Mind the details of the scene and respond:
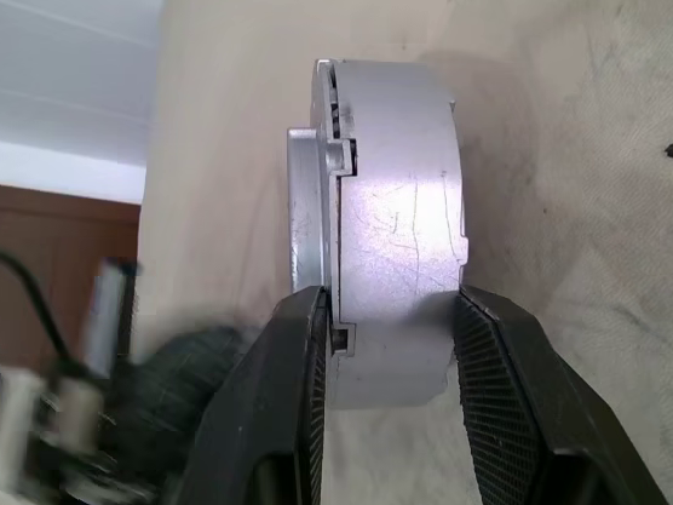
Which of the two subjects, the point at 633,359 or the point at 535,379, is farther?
the point at 633,359

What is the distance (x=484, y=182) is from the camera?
0.426 ft

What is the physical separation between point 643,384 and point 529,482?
0.146 ft

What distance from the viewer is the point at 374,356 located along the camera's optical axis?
0.10m

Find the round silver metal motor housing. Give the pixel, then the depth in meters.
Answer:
(393, 231), 0.091 meters

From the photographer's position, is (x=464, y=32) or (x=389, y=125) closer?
(x=389, y=125)

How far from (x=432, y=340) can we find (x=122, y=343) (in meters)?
0.12

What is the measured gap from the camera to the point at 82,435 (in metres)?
0.15

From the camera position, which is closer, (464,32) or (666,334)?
(666,334)

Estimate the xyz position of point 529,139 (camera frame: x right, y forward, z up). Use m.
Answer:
(0.048, 0.118, 0.028)

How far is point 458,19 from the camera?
145 mm

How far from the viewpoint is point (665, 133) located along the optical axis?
3.58 inches

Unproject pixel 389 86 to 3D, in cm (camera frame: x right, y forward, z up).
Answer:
(1.1, 10.3, 3.6)

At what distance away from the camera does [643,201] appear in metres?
0.09

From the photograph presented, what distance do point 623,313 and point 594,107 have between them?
0.149 ft

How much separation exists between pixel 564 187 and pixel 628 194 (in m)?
0.01

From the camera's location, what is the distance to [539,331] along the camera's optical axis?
7.4 cm

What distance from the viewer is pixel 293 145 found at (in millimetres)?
118
